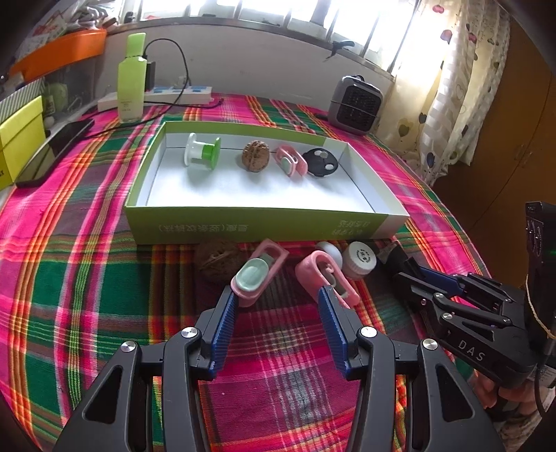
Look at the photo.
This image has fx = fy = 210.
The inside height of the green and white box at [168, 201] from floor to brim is 3.6 cm.
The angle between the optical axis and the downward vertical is 46°.
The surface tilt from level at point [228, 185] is 2°.
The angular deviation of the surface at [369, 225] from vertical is 1°.
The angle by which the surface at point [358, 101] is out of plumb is 7°.
